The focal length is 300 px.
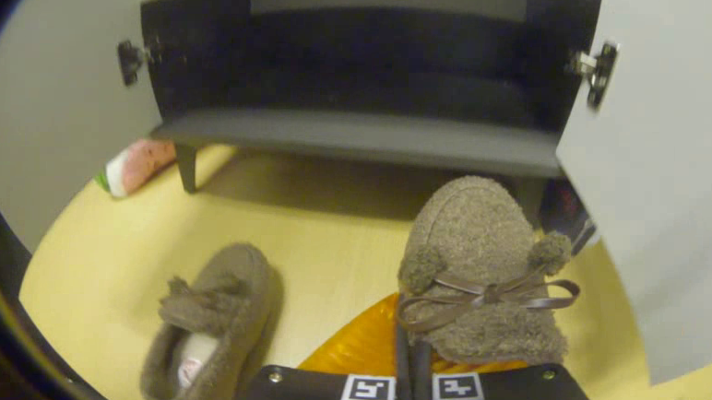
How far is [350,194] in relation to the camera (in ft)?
1.241

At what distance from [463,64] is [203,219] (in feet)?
1.688

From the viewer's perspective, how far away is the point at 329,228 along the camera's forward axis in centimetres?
33.8

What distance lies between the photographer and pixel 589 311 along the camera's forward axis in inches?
8.57

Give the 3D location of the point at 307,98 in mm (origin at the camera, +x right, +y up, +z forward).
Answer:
(-66, 144, 352)

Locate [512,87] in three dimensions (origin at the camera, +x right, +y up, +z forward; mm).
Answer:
(246, 205, 390)

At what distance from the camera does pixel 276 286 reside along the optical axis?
0.938ft

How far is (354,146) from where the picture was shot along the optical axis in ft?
0.838

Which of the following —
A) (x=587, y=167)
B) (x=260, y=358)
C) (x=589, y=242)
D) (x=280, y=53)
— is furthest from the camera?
(x=280, y=53)

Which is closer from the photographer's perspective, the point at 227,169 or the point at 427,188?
the point at 427,188

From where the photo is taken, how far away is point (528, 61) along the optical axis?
0.361m

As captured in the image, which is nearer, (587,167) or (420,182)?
(587,167)

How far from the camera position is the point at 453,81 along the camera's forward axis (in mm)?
406

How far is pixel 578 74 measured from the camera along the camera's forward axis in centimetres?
17.7

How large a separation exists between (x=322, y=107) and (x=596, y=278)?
1.294ft

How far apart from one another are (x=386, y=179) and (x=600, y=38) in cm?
31.9

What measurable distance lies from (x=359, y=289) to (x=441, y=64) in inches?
17.81

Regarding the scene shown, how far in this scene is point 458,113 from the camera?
0.306 meters

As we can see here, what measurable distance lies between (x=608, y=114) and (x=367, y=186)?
29.7 centimetres

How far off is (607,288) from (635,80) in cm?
26.3

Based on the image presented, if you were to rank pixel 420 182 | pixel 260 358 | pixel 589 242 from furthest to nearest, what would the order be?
pixel 420 182
pixel 589 242
pixel 260 358

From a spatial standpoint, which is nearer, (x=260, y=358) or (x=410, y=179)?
(x=260, y=358)

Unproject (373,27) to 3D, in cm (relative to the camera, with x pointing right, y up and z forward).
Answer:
(1.9, 35.9, 45.6)
